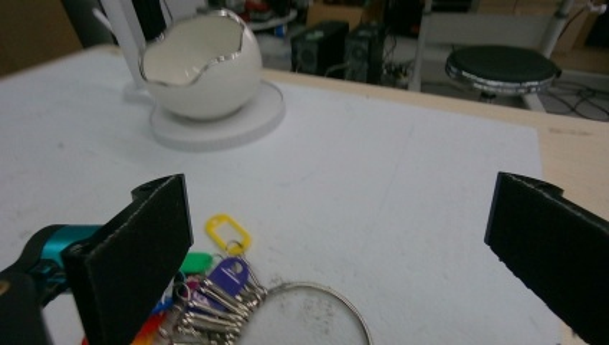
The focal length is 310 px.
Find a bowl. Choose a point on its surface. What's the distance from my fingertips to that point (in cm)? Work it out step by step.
Where the fingertips would meet: at (328, 196), depth ~ 11.2 cm
Bowl: at (214, 48), depth ~ 38.5 cm
Ahead = object depth - fingertip depth = 38.5 - 11.2 = 27.3 cm
Right of the fingertips ~ -11.9 cm
Down from the fingertips ~ -16.3 cm
Distance = sqrt(ahead**2 + right**2 + down**2) = sqrt(27.3**2 + (-11.9)**2 + (-16.3)**2) = 33.9 cm
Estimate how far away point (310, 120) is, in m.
0.38
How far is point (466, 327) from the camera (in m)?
0.19
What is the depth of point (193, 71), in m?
0.39
